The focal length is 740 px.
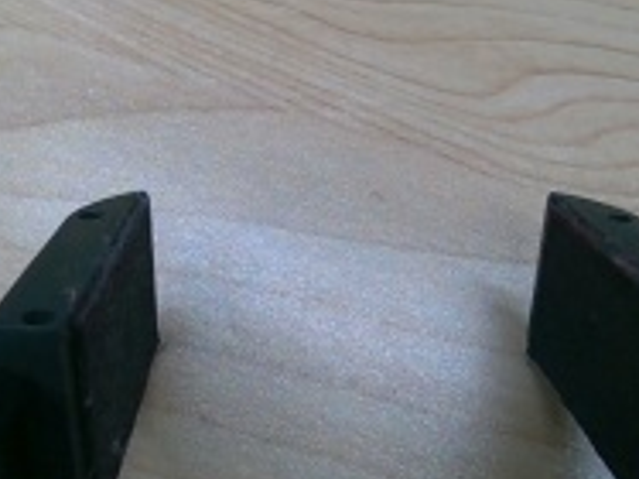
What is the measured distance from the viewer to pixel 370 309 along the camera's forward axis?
0.11 m

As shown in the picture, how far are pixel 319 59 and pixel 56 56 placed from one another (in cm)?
4.7

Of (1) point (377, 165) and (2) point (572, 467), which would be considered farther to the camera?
(1) point (377, 165)

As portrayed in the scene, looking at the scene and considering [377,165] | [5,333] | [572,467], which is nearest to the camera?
[5,333]

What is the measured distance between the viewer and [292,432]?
3.97 inches

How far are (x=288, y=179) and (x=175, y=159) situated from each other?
0.02 m

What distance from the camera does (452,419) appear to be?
0.10m

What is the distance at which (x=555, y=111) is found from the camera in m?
0.13

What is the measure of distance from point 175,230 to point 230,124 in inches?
0.87

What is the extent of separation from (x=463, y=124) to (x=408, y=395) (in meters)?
0.05

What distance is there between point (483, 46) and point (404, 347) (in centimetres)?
6.1

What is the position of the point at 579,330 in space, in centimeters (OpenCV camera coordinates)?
(2.9, 1.0, 8.3)

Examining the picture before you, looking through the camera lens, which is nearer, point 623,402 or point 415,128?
point 623,402

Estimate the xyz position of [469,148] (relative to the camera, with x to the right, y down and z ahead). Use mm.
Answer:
(25, -15, 125)

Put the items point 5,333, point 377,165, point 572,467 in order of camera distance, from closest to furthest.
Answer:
1. point 5,333
2. point 572,467
3. point 377,165

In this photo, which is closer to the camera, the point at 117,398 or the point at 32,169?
the point at 117,398

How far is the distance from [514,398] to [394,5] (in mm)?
76

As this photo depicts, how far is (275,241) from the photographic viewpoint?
0.12 metres

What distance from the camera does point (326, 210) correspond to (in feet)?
0.39

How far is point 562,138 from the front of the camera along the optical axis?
0.13 m

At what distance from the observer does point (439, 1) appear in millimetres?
141

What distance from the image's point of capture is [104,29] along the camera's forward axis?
0.438 feet

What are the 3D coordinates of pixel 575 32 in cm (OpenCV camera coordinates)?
(4.7, -3.9, 13.9)
